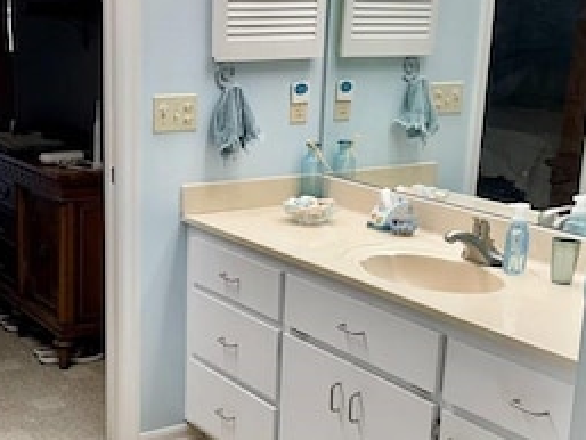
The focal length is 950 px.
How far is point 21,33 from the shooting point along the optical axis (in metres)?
5.25

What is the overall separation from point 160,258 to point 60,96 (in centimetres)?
208

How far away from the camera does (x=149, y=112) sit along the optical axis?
10.1 feet

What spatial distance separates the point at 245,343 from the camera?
9.86 feet

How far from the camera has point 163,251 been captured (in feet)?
10.6

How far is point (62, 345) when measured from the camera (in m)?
3.98

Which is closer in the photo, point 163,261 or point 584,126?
point 584,126

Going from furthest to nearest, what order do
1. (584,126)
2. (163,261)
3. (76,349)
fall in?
(76,349) → (163,261) → (584,126)

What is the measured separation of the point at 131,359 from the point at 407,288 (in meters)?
1.18

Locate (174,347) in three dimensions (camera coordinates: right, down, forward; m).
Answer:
(-0.42, 0.45, 3.32)

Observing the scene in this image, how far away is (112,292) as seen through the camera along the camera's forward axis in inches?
125

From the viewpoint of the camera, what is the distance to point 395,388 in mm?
2445

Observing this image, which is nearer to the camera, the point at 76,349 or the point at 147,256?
the point at 147,256

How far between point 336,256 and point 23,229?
2.02 metres

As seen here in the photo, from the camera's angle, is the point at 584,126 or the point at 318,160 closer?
the point at 584,126

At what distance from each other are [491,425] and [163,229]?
141 centimetres

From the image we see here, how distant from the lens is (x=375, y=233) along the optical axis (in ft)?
10.0

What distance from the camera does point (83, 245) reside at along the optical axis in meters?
3.93

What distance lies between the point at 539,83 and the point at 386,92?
1.99ft

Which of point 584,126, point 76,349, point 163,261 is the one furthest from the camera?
point 76,349

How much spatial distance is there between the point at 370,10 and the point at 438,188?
0.67 m

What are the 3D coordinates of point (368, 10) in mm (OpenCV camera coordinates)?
(247, -709, 3338)

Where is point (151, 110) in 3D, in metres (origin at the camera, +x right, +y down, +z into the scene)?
(-0.46, -0.35, 3.09)
